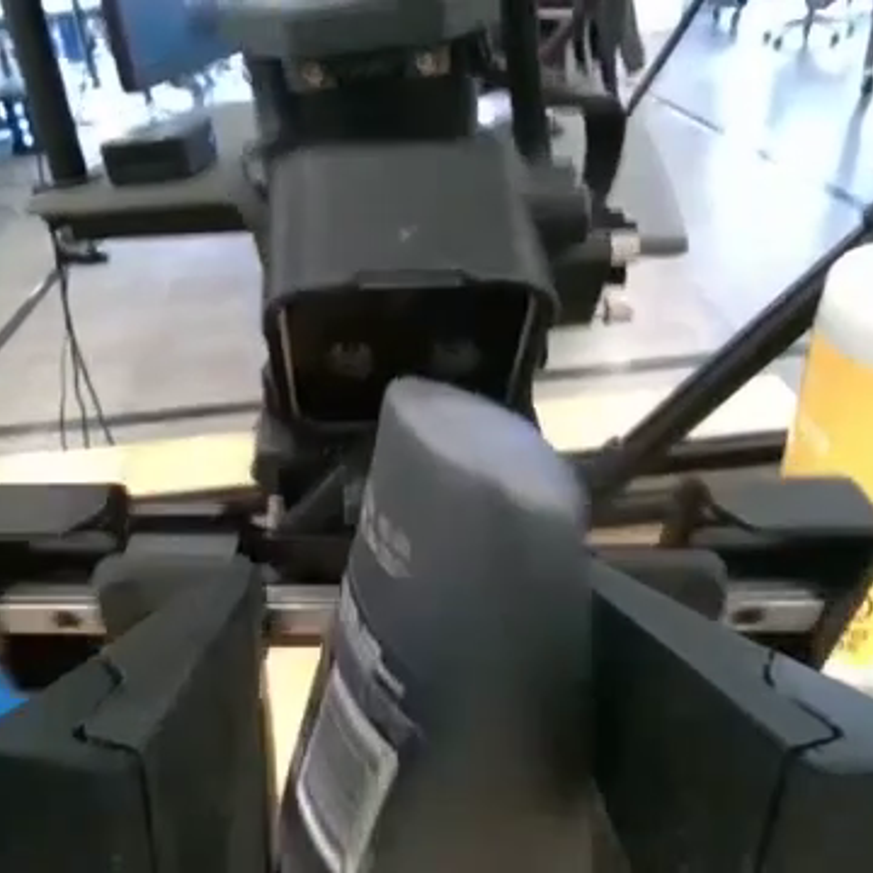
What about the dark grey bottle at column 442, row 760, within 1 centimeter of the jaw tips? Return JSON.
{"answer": false}
